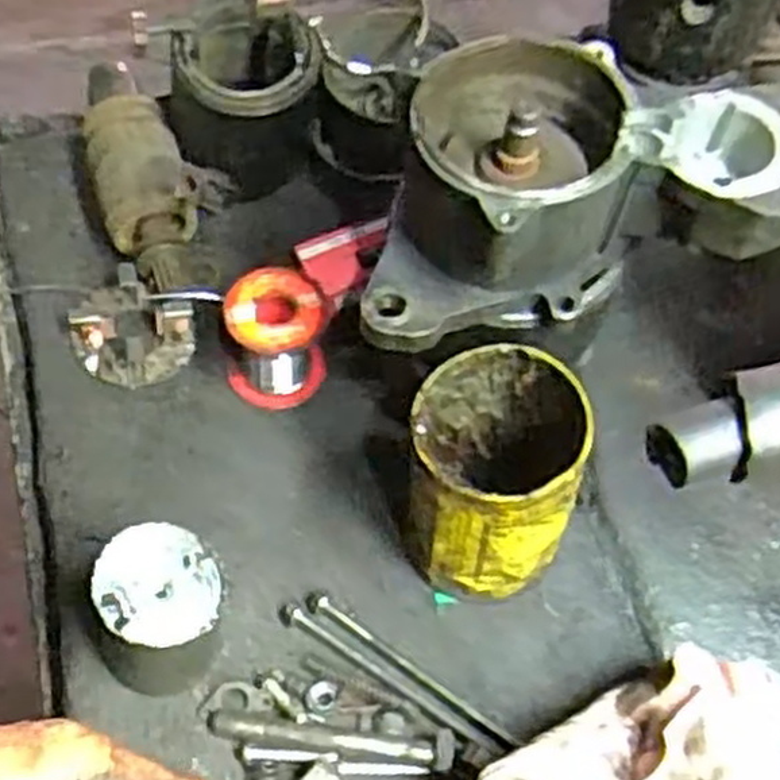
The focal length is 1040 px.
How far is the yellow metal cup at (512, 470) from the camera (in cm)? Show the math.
Endpoints: (501, 342), (501, 598)
True size ≈ 11.8 cm
Size in the image = 598 − 342 = 256 px
Distance = focal length × true size / size in the image = 1040 × 11.8 / 256 = 47.9 cm
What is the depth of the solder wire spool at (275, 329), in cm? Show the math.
Endpoints: (275, 266), (275, 411)
True size ≈ 7.6 cm
Size in the image = 411 − 266 = 145 px
Distance = focal length × true size / size in the image = 1040 × 7.6 / 145 = 54.5 cm
